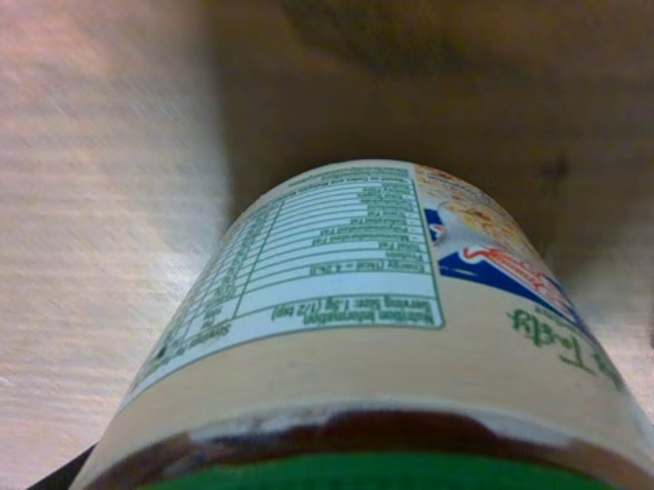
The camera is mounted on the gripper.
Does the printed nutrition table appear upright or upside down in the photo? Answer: The nutrition table appears upside down.
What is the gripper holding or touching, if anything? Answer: Can't tell from this view
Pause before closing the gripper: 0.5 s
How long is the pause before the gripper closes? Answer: The pause is 0.5 s.
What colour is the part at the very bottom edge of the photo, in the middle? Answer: It is green.
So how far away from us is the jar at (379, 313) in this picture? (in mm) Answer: around 49 millimetres
